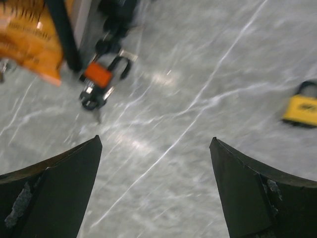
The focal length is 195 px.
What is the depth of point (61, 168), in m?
0.092
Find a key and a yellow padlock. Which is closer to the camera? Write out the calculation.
Key: pixel (96, 104), depth: about 35.3 cm
Yellow padlock: pixel (302, 106), depth: about 26.7 cm
Compare the depths: 26.7 < 35.3
Answer: yellow padlock
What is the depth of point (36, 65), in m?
0.324
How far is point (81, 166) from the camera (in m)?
0.112
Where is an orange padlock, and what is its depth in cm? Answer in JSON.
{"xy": [97, 74], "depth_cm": 33.6}
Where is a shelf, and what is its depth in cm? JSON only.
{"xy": [67, 34], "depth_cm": 29.6}
